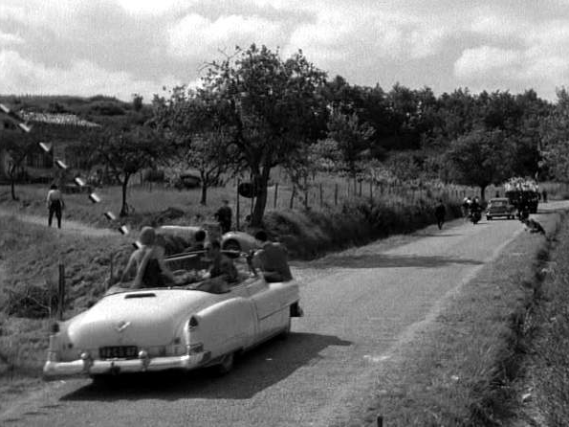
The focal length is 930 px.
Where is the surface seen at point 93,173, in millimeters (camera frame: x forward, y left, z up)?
(21350, 4370, 907)

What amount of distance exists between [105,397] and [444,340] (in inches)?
194

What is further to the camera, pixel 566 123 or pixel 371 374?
pixel 566 123

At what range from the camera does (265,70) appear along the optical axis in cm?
3131

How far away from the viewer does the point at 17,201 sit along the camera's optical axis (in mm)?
28394

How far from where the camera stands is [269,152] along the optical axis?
31540 mm

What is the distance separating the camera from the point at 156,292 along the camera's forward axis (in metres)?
10.5

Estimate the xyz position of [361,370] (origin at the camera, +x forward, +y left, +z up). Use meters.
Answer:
(10.73, -0.88, -1.81)

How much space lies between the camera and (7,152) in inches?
344

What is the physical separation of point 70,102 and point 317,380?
6454 millimetres

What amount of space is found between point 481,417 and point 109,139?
19.7 meters

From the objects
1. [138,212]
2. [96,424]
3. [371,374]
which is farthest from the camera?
[138,212]

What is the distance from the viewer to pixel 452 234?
4276 centimetres

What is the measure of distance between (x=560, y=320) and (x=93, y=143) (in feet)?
21.7

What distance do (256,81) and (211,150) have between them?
9.09 ft

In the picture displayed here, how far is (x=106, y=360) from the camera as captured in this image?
959 cm

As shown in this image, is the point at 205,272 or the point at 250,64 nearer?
the point at 205,272

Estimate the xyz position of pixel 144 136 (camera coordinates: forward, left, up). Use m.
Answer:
(34.25, 5.12, 2.82)

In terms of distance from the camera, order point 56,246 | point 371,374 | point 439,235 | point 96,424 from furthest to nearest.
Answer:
point 439,235 → point 56,246 → point 371,374 → point 96,424

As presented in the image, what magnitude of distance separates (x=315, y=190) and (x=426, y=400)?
35571mm

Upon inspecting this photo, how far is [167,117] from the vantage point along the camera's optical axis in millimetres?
31690

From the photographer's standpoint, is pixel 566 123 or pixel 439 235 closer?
pixel 566 123

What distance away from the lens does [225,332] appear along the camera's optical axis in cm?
1030
